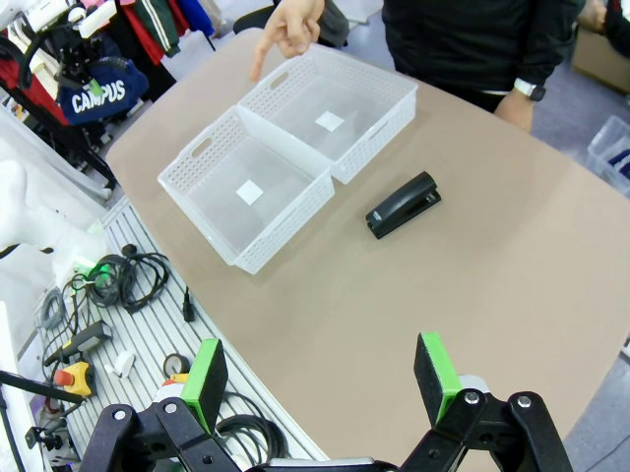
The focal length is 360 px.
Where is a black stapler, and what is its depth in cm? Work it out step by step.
Location: (416, 196)
Opposite edges: (369, 227), (435, 183)
Size in pixels = sqrt((435 - 369)^2 + (227 - 183)^2) = 79 px
Actual size ≈ 11.5 cm
Distance = focal length * actual size / size in pixels = 360 * 11.5 / 79 = 52.4 cm
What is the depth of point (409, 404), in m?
0.41
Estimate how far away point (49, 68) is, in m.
1.32
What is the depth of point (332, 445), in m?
0.42
